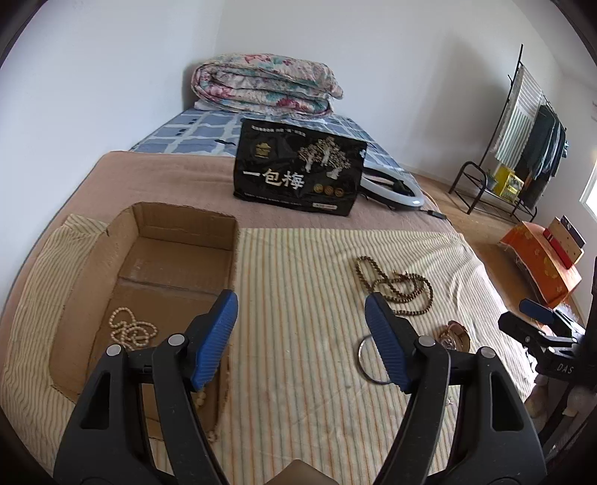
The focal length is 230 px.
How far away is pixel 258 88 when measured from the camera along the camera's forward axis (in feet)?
3.044

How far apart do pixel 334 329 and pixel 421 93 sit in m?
1.885

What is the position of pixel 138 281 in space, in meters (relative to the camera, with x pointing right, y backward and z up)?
(-0.203, -0.234, -0.058)

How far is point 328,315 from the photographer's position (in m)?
0.276

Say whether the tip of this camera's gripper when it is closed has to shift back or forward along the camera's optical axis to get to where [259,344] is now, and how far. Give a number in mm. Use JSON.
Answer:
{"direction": "forward", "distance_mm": 98}

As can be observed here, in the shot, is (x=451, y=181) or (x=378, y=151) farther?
(x=451, y=181)

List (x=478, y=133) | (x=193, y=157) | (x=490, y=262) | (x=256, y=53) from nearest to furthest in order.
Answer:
(x=193, y=157) < (x=256, y=53) < (x=490, y=262) < (x=478, y=133)

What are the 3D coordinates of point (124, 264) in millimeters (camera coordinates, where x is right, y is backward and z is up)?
(-234, -241, -40)

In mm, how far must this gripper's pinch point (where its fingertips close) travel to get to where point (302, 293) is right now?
169

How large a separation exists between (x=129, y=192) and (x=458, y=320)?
65.4 cm

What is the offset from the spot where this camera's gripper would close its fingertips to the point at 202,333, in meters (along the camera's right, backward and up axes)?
(-0.035, 0.057, -0.001)

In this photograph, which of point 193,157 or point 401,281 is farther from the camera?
point 193,157

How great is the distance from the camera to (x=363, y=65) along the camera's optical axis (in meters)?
1.237

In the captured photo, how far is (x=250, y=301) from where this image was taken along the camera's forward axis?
0.268 metres

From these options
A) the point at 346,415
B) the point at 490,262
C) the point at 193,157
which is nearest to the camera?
the point at 346,415

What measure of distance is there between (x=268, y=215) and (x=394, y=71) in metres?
1.624

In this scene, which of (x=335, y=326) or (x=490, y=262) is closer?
(x=335, y=326)

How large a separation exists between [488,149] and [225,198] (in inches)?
78.84

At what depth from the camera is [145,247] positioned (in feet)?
0.899

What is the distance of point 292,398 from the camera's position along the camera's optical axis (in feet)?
0.624

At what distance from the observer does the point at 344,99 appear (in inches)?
55.64

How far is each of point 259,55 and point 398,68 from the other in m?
1.066

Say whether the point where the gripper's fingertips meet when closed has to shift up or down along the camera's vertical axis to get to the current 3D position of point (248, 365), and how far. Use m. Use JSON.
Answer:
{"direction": "down", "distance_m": 0.101}

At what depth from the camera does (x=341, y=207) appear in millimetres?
441

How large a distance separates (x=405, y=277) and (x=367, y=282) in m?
0.077

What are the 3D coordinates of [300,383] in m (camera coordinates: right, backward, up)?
(0.001, -0.204, -0.155)

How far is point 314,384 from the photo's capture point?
0.205 m
